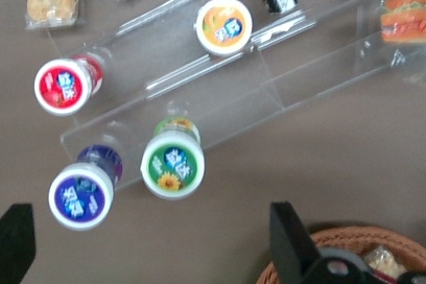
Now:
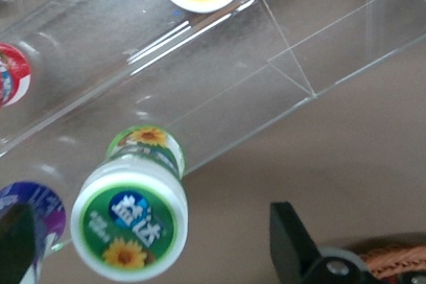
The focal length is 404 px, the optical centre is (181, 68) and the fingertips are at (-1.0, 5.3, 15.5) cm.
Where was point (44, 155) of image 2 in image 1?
[111, 130]
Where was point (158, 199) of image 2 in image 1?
[190, 153]
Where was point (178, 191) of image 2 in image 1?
[200, 151]
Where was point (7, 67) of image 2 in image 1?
[93, 72]
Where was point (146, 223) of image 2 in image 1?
[183, 165]
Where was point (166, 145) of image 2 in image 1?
[192, 129]
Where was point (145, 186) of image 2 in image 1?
[184, 145]
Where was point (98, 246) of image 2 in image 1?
[155, 176]
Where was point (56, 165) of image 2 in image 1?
[119, 137]
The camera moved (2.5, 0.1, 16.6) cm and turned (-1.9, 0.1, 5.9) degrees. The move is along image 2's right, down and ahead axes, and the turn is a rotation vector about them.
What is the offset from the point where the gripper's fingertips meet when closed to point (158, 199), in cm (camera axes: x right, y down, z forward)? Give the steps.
In image 1: (190, 153)
Lens distortion: small
Without the rotation = (190, 153) rotated by (1.9, -0.1, -5.9) degrees = (197, 138)
Disparity in y = 138 − 199 = -61 px
Pixels from centre = 138 − 68 = 70 px
Depth = (focal length × move down − pixels from centre × move ahead) / disparity = (404 × 0.1 − 70 × 16.6) / (-61) = (40.4 − 1162) / (-61) = -1121.6 / (-61) = 18.4 cm
Right of the camera = (x − centre x) × depth / focal length = (158 − 181) × 18.4 / 404 = -1.0 cm
Down from the camera = (y − centre y) × depth / focal length = (199 − 68) × 18.4 / 404 = 6.0 cm
From the fingertips = (right, down, depth) − fingertips = (-1.0, 6.0, 18.4) − (-1.0, 5.3, 15.5) = (0.0, 0.7, 2.9) cm
Would the fingertips close on that exact spot? no
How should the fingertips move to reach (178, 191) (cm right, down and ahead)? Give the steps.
In image 1: (200, 151)
Lens distortion: small
Without the rotation = (200, 151) rotated by (1.9, -0.1, -5.9) degrees = (207, 135)
Disparity in y = 135 − 191 = -56 px
Pixels from centre = 135 − 68 = 67 px
Depth = (focal length × move down − pixels from centre × move ahead) / disparity = (404 × 0.1 − 67 × 16.6) / (-56) = (40.4 − 1112.2) / (-56) = -1071.8 / (-56) = 19.1 cm
Right of the camera = (x − centre x) × depth / focal length = (178 − 181) × 19.1 / 404 = -0.1 cm
Down from the camera = (y − centre y) × depth / focal length = (191 − 68) × 19.1 / 404 = 5.8 cm
From the fingertips = (right, down, depth) − fingertips = (-0.1, 5.8, 19.1) − (-1.0, 5.3, 15.5) = (0.9, 0.5, 3.6) cm
Would the fingertips close on that exact spot? no
